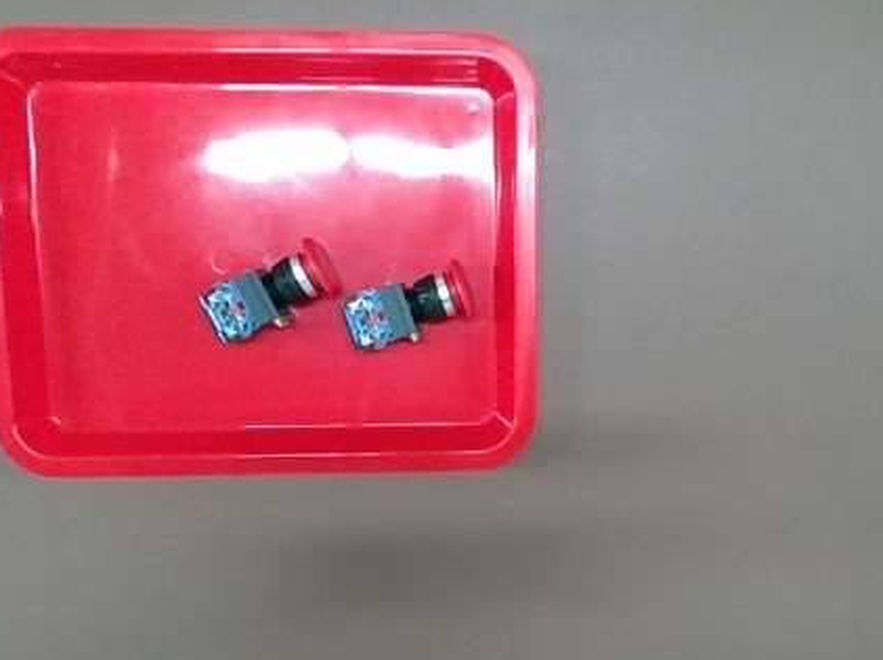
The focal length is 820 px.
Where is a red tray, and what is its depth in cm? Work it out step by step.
Location: (124, 154)
Endpoints: (250, 32), (250, 474)
Size in the image = 474 - 32 = 442 px
Physical size ≈ 26.1 cm
Distance = focal length * physical size / size in the image = 820 * 26.1 / 442 = 48.4 cm
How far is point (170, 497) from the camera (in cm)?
53.1
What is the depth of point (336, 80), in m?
0.498
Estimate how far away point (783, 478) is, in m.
0.559
